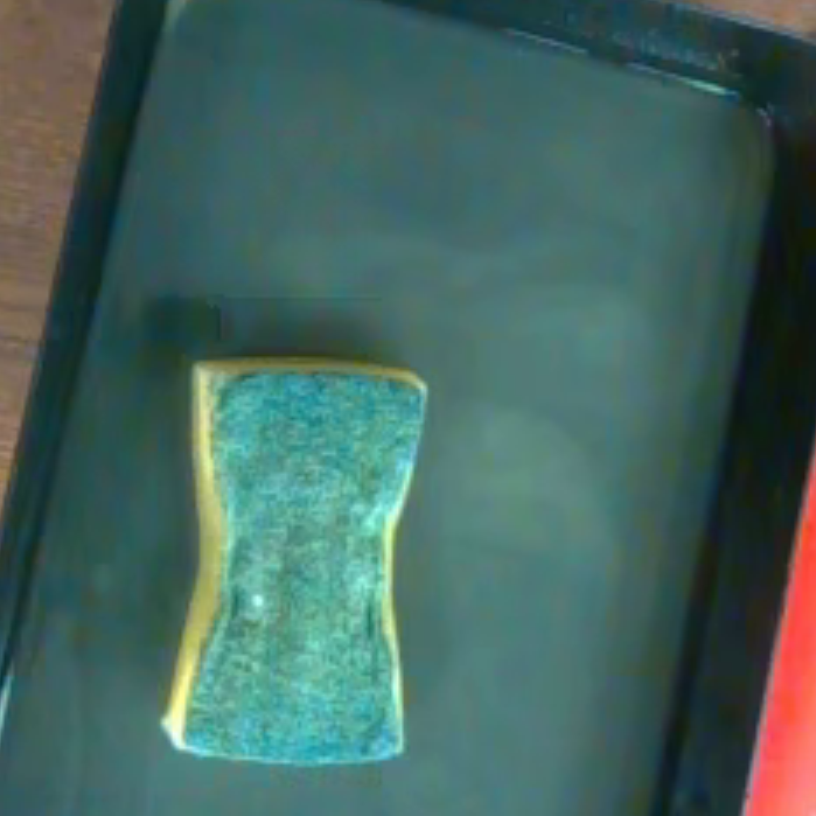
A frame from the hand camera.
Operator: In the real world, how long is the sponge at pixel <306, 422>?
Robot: 0.094 m
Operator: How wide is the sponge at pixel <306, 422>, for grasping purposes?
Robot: 0.045 m
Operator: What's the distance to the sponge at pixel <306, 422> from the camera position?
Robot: 0.270 m
